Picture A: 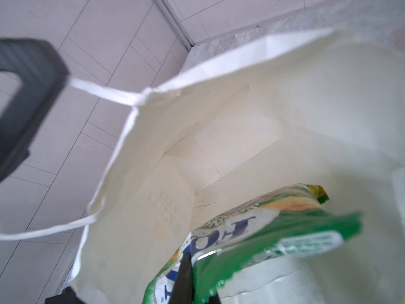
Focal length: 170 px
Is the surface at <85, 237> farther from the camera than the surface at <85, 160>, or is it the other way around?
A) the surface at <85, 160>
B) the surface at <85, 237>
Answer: A) the surface at <85, 160>
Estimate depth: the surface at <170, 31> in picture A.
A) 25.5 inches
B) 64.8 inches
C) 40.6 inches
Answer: A) 25.5 inches
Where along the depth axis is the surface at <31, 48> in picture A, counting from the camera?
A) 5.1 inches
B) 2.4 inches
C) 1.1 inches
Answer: B) 2.4 inches
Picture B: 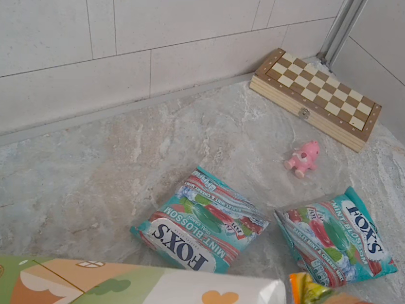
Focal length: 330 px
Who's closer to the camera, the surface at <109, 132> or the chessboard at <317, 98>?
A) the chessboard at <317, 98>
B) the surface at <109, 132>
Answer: B) the surface at <109, 132>
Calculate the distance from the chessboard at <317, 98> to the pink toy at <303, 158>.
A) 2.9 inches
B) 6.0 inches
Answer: B) 6.0 inches
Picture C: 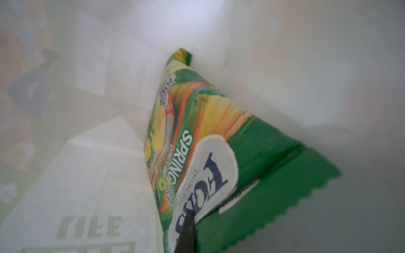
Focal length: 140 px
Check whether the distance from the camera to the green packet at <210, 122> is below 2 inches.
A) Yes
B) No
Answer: B) No
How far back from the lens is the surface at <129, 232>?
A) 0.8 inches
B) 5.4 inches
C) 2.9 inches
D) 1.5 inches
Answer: B) 5.4 inches
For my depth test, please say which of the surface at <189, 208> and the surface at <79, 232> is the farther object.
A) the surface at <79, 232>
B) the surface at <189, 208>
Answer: A) the surface at <79, 232>
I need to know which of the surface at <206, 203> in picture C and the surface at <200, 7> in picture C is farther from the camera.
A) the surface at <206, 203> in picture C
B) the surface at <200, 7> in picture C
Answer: B) the surface at <200, 7> in picture C
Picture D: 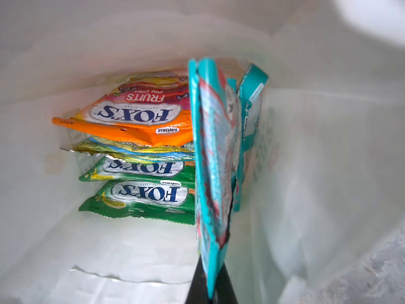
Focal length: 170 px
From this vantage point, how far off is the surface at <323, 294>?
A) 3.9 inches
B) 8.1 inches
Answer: B) 8.1 inches
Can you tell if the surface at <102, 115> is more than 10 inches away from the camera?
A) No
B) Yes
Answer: A) No
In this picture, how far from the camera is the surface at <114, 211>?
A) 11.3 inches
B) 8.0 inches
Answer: B) 8.0 inches
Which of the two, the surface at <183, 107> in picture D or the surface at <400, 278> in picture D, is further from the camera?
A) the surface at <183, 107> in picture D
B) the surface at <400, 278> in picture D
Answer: B) the surface at <400, 278> in picture D
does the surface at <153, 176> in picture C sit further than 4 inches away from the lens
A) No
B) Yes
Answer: B) Yes
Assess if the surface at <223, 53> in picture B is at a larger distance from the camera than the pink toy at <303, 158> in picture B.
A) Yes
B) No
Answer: A) Yes
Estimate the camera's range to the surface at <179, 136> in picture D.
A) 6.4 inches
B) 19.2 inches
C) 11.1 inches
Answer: A) 6.4 inches
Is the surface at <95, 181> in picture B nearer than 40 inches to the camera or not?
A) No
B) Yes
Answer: B) Yes
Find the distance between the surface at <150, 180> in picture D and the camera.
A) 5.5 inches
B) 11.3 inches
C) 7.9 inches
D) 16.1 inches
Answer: C) 7.9 inches
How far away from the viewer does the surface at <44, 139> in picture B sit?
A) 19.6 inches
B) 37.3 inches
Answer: A) 19.6 inches
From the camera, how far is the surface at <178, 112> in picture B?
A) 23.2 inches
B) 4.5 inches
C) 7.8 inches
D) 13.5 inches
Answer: A) 23.2 inches
